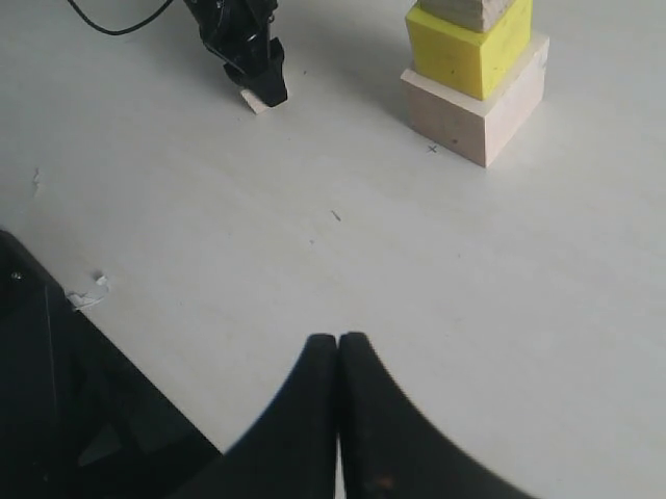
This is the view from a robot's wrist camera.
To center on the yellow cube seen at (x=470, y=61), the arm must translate right.
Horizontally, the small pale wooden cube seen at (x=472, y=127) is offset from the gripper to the right.
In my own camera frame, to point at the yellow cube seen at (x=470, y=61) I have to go up.
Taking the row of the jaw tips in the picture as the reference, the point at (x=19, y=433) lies below it.
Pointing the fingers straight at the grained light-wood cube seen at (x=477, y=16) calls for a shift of 9.1 cm right and 8.7 cm up.
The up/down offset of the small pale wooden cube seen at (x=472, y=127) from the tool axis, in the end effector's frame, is 0.9 cm up.
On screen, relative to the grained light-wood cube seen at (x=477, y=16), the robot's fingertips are lower.
